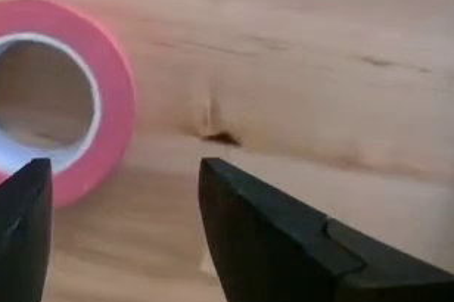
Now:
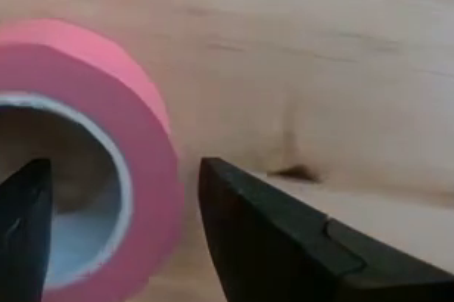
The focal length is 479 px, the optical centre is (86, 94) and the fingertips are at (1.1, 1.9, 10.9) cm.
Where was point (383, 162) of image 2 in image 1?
[286, 131]
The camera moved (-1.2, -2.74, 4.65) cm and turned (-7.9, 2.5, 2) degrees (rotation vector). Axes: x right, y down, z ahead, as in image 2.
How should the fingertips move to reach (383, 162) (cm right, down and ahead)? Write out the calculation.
Same point in image 1: (286, 131)
Lens distortion: small
With the camera's turn undone = (286, 131) rotated by (7.9, -2.5, -2) degrees = (262, 58)
Disparity in x = 262 - 383 = -121 px
Pixels from centre = 262 - 86 = 176 px
Depth = (focal length * move right - pixels from centre * move ahead) / disparity = (479 * (-1.2) - 176 * 4.65) / (-121) = (-574.8 - 818.4) / (-121) = -1393.2 / (-121) = 11.5 cm
Right of the camera = (x - centre x) * depth / focal length = (383 - 86) * 11.5 / 479 = 7.1 cm
Down from the camera = (y - centre y) * depth / focal length = (162 - 94) * 11.5 / 479 = 1.6 cm
From the fingertips = (right, down, depth) - fingertips = (7.1, 1.6, 11.5) - (1.1, 1.9, 10.9) = (6.0, -0.3, 0.6) cm
Would closing now pinch that exact spot? no
